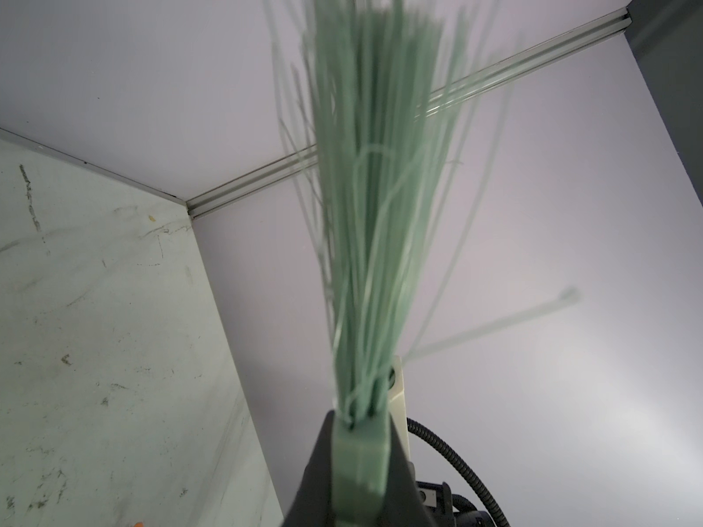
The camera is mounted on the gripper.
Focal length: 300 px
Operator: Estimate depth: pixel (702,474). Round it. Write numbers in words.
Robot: Fifty-four centimetres
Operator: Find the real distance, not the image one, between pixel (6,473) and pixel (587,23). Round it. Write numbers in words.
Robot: Ninety-nine centimetres
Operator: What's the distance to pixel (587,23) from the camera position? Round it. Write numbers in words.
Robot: Fifty-seven centimetres
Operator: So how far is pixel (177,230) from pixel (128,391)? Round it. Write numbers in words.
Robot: Twenty-eight centimetres
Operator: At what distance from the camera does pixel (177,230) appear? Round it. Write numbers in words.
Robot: Fifty-five centimetres
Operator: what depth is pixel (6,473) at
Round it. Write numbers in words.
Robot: Twenty-three centimetres
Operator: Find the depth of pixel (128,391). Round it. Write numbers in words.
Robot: Thirty-five centimetres
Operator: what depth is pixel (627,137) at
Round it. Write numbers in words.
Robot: Fifty-six centimetres
